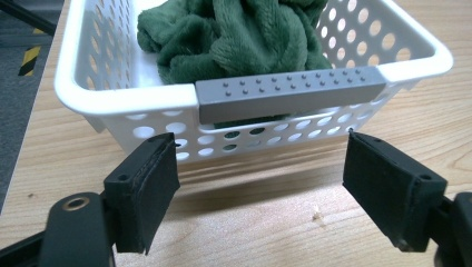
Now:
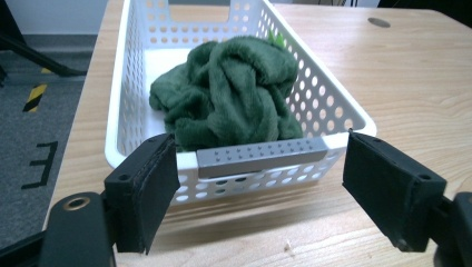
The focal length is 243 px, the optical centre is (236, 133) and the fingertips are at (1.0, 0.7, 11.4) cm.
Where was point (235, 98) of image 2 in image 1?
[249, 20]
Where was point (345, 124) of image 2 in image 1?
[399, 54]
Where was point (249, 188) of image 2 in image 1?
[267, 143]
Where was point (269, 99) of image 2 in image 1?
[297, 19]
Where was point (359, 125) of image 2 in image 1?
[424, 52]
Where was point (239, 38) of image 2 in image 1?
out of view
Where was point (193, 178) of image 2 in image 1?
[193, 126]
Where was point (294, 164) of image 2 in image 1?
[335, 105]
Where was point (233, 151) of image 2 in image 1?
[250, 83]
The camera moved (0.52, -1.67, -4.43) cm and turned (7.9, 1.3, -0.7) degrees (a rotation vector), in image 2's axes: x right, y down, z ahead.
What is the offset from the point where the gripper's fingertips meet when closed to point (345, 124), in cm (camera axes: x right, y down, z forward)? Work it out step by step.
In image 1: (399, 54)
Lens distortion: small
Corrected for the turn = (399, 54) rotated by (-7.9, -1.3, 0.7) degrees = (387, 92)
Shift in x = 387 − 345 = 42 px
Pixels from centre = 387 − 236 = 151 px
Depth = (focal length × move right − pixels from centre × move ahead) / shift = (243 × 0.52 − 151 × (-4.43)) / 42 = (126.36 − (-668.93)) / 42 = 795.29 / 42 = 18.9 cm
Right of the camera ≈ 8.6 cm
Down from the camera ≈ -0.8 cm
From the fingertips = (right, down, depth) − fingertips = (8.6, -0.8, 18.9) − (1.0, 0.7, 11.4) = (7.6, -1.5, 7.5) cm
Is that point where the fingertips would close? no
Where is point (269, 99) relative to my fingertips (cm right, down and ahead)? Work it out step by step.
In image 1: (297, 19)
Lens distortion: small
Corrected for the turn = (297, 19) rotated by (-7.9, -1.3, 0.7) degrees = (289, 59)
Shift in y = 59 − 99 = -40 px
Pixels from centre = 59 − 133 = -74 px
Depth = (focal length × move down − pixels from centre × move ahead) / shift = (243 × (-1.67) − (-74) × (-4.43)) / (-40) = (-405.81 − 327.82) / (-40) = -733.63 / (-40) = 18.3 cm
Right of the camera = (x − centre x) × depth / focal length = (269 − 236) × 18.3 / 243 = 2.5 cm
Down from the camera = (y − centre y) × depth / focal length = (99 − 133) × 18.3 / 243 = -2.6 cm
From the fingertips = (right, down, depth) − fingertips = (2.5, -2.6, 18.3) − (1.0, 0.7, 11.4) = (1.5, -3.3, 6.9) cm
Is that point where the fingertips would close? no
